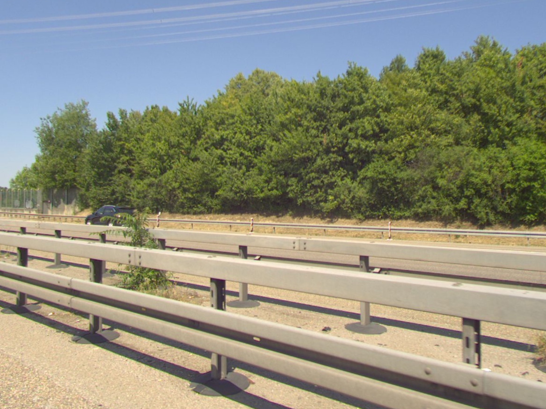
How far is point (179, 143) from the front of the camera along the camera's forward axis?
45679 millimetres

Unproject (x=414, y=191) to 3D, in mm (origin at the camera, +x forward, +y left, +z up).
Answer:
(33540, -10040, 873)

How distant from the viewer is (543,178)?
28.4m

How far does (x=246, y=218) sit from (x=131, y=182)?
1632 cm

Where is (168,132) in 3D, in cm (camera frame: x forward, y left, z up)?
(4876, 1103, 734)

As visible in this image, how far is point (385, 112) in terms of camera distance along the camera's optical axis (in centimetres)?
3727

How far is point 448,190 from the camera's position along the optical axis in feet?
105

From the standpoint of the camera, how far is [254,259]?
1386 cm

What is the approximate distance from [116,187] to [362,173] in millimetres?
28132

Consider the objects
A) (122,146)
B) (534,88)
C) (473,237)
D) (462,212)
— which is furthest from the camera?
(122,146)

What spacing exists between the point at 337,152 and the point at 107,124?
1065 inches

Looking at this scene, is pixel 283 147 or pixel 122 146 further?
pixel 122 146

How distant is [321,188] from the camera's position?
37803 millimetres

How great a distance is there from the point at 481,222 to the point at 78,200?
150ft

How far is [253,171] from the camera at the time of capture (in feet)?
136

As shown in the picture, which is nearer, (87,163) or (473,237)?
(473,237)

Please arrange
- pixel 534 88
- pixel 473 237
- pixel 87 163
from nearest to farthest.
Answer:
1. pixel 473 237
2. pixel 534 88
3. pixel 87 163

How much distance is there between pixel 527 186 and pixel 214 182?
2494 cm

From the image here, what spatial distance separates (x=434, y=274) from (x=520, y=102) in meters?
25.9

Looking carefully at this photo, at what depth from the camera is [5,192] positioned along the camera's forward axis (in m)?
63.2

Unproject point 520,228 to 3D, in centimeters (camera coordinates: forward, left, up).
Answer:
(2935, -1535, -142)

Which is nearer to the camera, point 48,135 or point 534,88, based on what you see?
point 534,88

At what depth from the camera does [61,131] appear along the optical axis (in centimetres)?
5829
